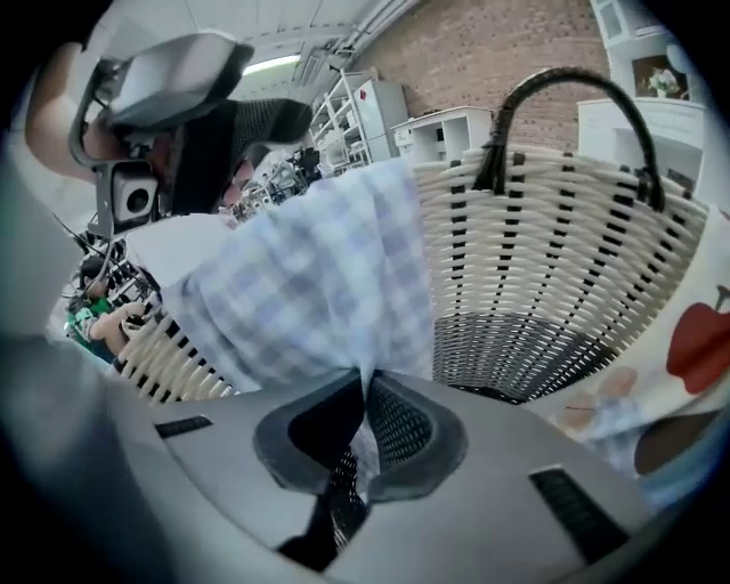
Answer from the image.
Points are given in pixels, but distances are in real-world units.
Input: Please give distance of the point at 315,134 from the point at 420,159. Reply in plain English.
Output: Between the point at 315,134 and the point at 420,159, the distance is 12.6 ft.
Input: What's the z-distance of the point at 378,136 from the camera? Reply in plain English.
Output: The point at 378,136 is at a depth of 7.0 ft.
Input: Checking: how far is the point at 420,159 from my camera right now? Reply in plain English.
Output: From the look of it, the point at 420,159 is 6.3 ft from the camera.
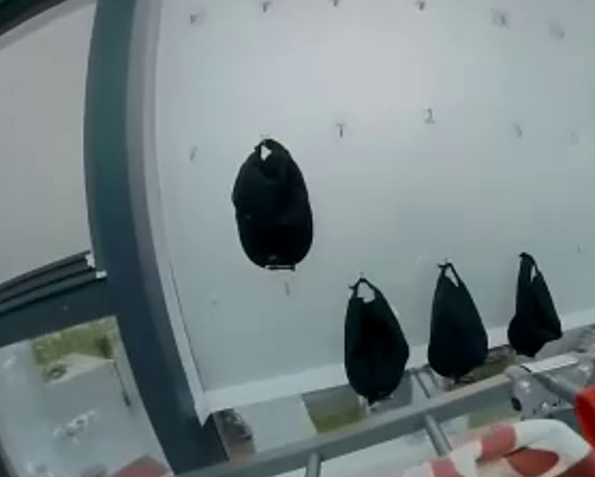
Input: Please give distance of the point at 285,334 from the point at 561,176. Reply in plain English.
Output: Between the point at 285,334 and the point at 561,176, the distance is 2.5 ft.
Input: What's the z-distance of the point at 255,281 from the camera? Reply in plain English.
Output: The point at 255,281 is at a depth of 2.3 ft.
Input: Checking: how far is the point at 285,334 from my camera right now? Reply in plain English.
Output: From the look of it, the point at 285,334 is 2.3 ft from the camera.
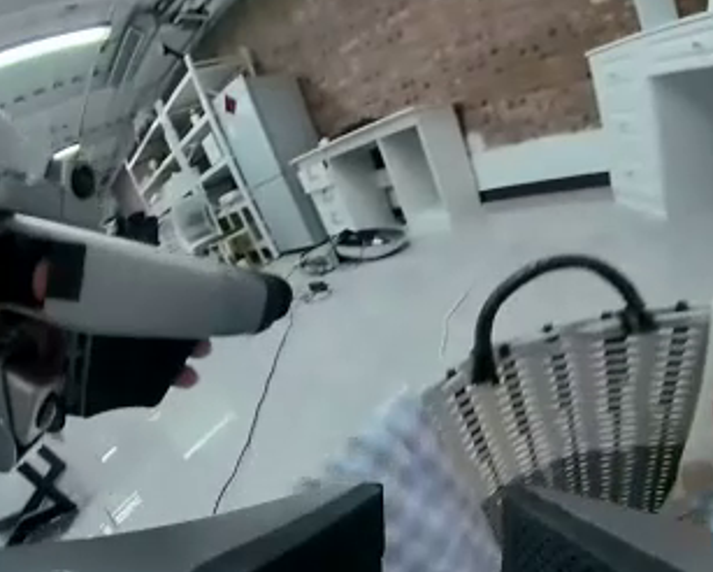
Input: Please give distance of the point at 289,112 from the point at 275,459. Reply in plain English.
Output: Between the point at 289,112 and the point at 275,459, the distance is 9.0 ft.
Input: What's the z-distance of the point at 205,463 from the camera? Reply in plain English.
Output: The point at 205,463 is at a depth of 3.1 ft.
Input: Checking: how far is the point at 275,459 from my camera right now? Reply in plain English.
Output: From the look of it, the point at 275,459 is 2.8 ft from the camera.
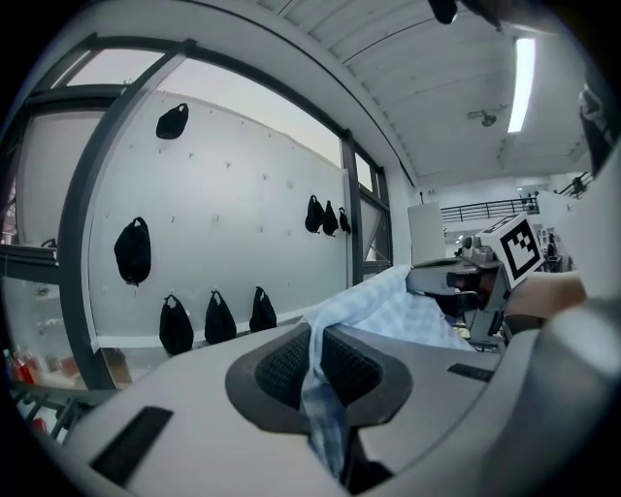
Input: Please give distance of the point at 372,231 from the point at 207,161. Reply in plain English.
Output: Between the point at 372,231 and the point at 207,161, the distance is 5.6 ft.
Input: What's the z-distance of the point at 369,191 from the camera? Reply in plain English.
Output: The point at 369,191 is at a depth of 4.9 ft.
Input: Checking: how far is the point at 336,239 from my camera right now? Reply in plain English.
Output: From the look of it, the point at 336,239 is 3.8 ft from the camera.
